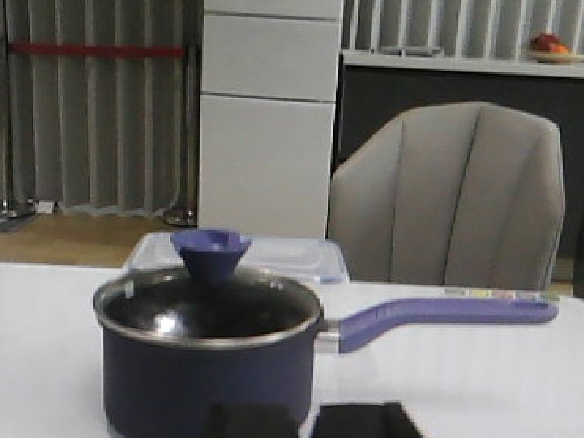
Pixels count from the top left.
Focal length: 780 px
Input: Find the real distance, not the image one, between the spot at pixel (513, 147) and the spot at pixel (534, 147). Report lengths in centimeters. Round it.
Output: 4 cm.
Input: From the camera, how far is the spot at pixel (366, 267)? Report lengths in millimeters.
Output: 1662 mm.
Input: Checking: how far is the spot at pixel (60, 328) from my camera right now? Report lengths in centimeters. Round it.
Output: 76 cm.
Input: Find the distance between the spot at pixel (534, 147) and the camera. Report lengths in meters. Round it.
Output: 1.55 m.
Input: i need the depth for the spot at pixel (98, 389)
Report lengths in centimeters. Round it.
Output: 64 cm.
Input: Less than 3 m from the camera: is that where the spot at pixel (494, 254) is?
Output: Yep.
